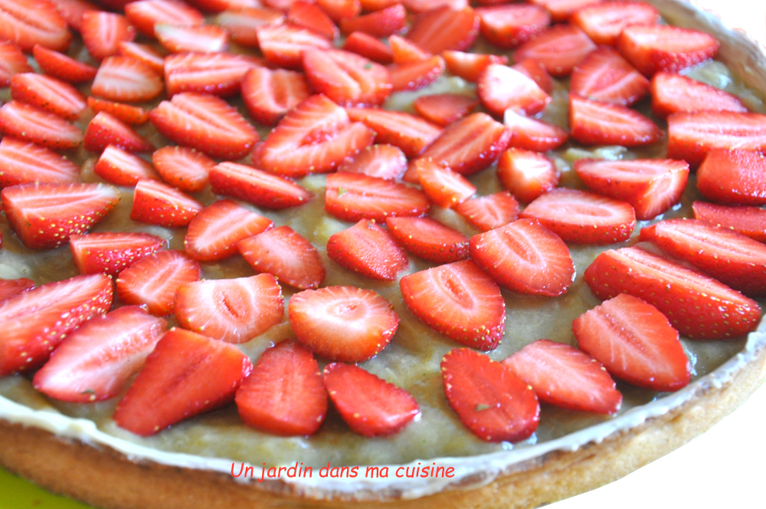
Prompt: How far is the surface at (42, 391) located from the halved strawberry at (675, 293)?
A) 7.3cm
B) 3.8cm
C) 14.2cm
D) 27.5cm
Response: C

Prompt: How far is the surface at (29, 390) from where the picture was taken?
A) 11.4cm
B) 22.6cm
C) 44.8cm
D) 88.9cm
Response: B

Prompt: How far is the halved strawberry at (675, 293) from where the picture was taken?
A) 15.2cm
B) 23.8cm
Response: B

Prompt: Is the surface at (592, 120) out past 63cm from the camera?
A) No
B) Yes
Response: A

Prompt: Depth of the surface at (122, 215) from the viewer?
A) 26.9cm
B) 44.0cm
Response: A

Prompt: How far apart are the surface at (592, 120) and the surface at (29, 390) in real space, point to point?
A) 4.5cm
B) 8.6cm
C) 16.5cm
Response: C

